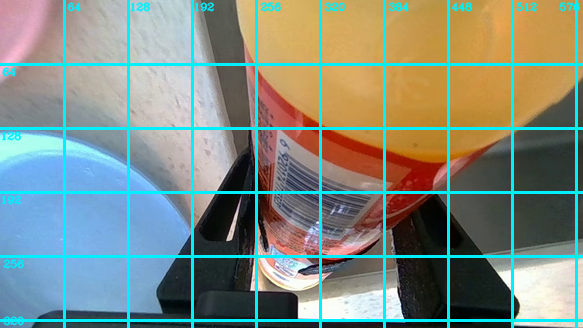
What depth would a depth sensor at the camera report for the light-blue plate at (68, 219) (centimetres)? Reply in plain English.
Looking through the camera, the light-blue plate at (68, 219) is about 22.8 cm away.
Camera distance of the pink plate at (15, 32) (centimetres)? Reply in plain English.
The pink plate at (15, 32) appears at a camera distance of 19.2 cm.
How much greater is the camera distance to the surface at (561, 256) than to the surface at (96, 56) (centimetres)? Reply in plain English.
Subtracting the depth of the surface at (96, 56) from that of the surface at (561, 256) gives 6.4 cm.
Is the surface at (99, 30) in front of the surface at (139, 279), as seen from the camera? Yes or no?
yes
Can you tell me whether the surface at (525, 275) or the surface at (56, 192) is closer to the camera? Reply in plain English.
Of the surface at (525, 275) and the surface at (56, 192), the camera is closer to the surface at (56, 192).
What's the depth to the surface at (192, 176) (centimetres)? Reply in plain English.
Seen from the camera, the surface at (192, 176) lies at a depth of 22.8 cm.
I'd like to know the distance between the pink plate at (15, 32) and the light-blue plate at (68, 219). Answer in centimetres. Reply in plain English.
A string stretched from the pink plate at (15, 32) to the light-blue plate at (68, 219) would measure 13.3 cm.
